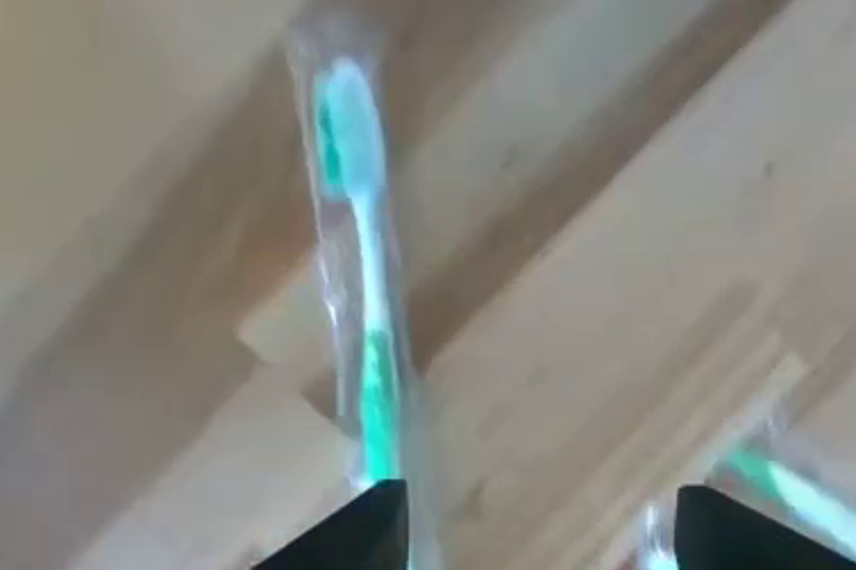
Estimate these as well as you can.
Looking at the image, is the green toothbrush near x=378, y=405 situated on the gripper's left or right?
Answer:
Left for the green toothbrush near x=378, y=405.
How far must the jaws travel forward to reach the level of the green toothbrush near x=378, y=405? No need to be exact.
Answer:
Roughly 9 centimeters.
